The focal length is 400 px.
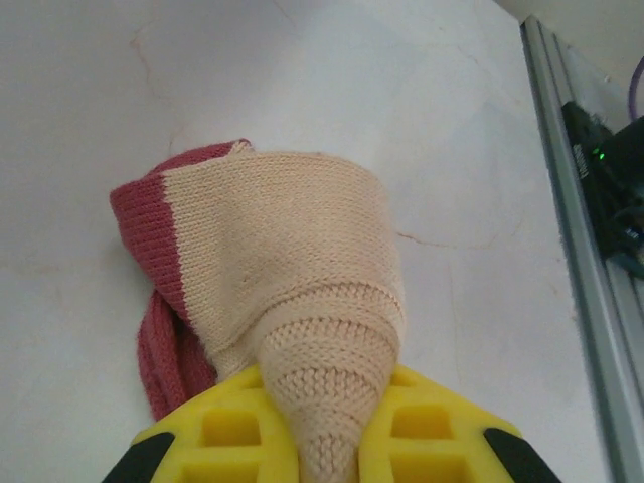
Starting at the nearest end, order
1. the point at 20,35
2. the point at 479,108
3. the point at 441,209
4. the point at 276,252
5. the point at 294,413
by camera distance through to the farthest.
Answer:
1. the point at 294,413
2. the point at 276,252
3. the point at 20,35
4. the point at 441,209
5. the point at 479,108

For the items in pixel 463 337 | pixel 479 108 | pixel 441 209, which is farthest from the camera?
pixel 479 108

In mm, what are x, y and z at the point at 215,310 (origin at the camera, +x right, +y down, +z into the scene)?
(-25, 16, 93)

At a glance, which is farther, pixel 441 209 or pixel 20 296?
pixel 441 209

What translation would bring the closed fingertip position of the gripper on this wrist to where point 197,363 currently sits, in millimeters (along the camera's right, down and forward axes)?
(-34, -3, 9)

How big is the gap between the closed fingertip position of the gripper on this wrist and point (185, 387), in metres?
0.037

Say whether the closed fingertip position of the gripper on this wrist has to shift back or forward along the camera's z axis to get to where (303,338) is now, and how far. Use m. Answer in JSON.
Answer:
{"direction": "back", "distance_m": 0.025}

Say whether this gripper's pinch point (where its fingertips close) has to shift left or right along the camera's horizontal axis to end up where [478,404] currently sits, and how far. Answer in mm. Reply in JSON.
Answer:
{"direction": "right", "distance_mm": 61}

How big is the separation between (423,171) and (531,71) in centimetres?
29.7

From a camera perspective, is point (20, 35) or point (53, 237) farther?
point (20, 35)

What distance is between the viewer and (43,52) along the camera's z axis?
138 millimetres

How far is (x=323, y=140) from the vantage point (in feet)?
0.623

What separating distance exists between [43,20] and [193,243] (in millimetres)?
120

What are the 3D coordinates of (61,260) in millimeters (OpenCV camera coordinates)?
(-73, 5, 110)

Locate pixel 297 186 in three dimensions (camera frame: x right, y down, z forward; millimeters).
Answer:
(-6, -12, 90)

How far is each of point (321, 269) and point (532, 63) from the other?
473 mm

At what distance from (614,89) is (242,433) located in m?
0.702

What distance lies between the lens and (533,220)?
253 mm

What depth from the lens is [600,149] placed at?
0.339 metres

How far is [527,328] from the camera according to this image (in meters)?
0.197

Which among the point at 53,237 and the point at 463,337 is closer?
the point at 53,237

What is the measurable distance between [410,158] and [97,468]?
19.0 centimetres

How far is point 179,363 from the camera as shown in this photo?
103mm

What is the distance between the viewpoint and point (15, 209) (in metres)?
0.110

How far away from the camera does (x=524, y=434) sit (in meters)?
0.163

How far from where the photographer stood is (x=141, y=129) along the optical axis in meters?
0.143

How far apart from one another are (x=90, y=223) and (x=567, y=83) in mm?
520
